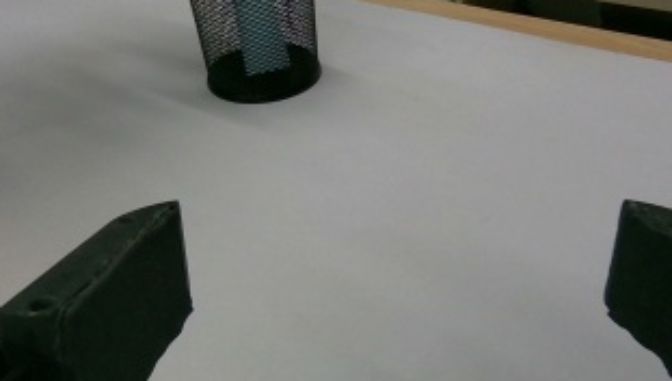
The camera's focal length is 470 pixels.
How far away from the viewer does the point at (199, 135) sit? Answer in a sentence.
Seen from the camera, the point at (199, 135) lies at a depth of 295 mm.

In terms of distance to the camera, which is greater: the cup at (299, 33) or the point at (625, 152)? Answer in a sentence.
In terms of distance to the camera, between the cup at (299, 33) and the point at (625, 152) the larger belongs to the cup at (299, 33).

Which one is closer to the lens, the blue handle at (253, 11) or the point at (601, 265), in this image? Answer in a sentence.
Between the blue handle at (253, 11) and the point at (601, 265), the one more in the foreground is the point at (601, 265).

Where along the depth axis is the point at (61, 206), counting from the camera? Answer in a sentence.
The point at (61, 206) has a depth from the camera of 250 mm.

